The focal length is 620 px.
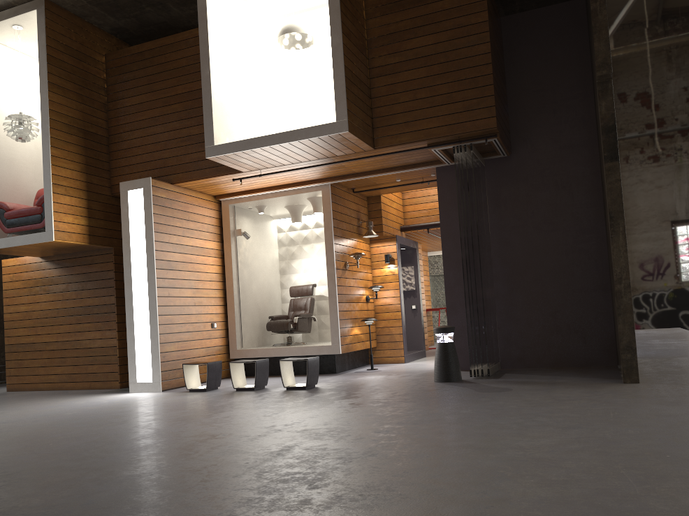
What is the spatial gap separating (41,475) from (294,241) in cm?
824

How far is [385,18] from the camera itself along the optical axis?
830 cm

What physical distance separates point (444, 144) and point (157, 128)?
449cm

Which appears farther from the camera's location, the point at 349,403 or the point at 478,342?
the point at 478,342

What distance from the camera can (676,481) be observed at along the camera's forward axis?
2.84 meters

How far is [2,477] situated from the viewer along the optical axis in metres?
3.88

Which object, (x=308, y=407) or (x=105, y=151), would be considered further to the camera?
(x=105, y=151)

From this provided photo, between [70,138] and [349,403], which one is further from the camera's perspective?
[70,138]

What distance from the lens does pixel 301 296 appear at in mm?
11303

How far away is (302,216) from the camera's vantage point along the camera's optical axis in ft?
38.9

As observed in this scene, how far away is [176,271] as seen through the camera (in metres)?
9.30

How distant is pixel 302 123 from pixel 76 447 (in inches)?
240

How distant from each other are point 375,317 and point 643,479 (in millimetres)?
8349

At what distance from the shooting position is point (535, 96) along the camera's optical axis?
886 centimetres

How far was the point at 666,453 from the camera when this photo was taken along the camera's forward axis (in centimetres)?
337

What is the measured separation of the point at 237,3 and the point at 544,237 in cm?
548

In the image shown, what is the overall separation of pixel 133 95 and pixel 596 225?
23.6 feet

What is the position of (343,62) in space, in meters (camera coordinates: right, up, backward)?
(-0.01, 2.32, -7.45)

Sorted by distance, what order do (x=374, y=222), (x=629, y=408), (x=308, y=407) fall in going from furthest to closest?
(x=374, y=222)
(x=308, y=407)
(x=629, y=408)

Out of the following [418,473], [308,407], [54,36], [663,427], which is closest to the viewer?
[418,473]

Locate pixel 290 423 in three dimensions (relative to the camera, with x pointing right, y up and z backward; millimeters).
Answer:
(-463, -1416, -5233)

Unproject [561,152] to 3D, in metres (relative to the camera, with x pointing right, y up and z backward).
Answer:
(3.02, 1.47, -8.68)

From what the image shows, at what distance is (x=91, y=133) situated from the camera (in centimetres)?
963
